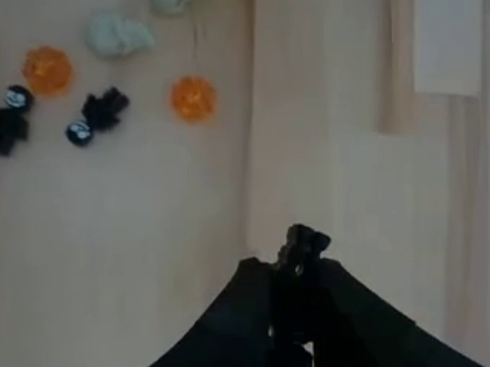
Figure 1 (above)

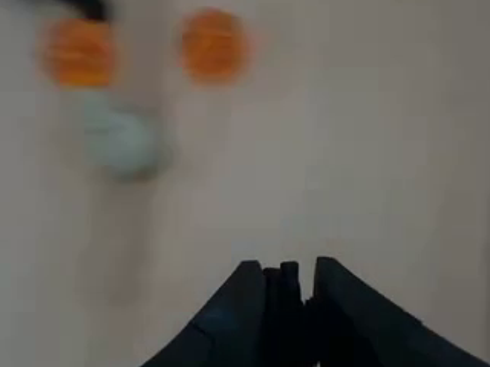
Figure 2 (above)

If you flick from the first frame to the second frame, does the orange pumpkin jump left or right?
left
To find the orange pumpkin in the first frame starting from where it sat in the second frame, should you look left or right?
right
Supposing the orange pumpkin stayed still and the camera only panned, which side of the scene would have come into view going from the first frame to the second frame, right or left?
right
